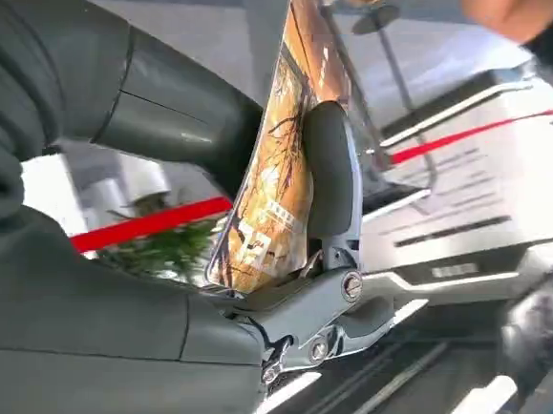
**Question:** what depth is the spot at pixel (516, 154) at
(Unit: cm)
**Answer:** 497.9 cm.

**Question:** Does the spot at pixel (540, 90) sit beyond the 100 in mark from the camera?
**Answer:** Yes.

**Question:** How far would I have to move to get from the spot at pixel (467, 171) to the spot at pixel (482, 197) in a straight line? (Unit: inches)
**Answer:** 16.5 in.

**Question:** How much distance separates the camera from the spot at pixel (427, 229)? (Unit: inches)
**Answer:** 241.3 in.

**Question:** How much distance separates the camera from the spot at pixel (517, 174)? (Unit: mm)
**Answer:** 5009 mm.

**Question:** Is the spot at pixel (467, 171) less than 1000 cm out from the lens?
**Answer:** Yes.

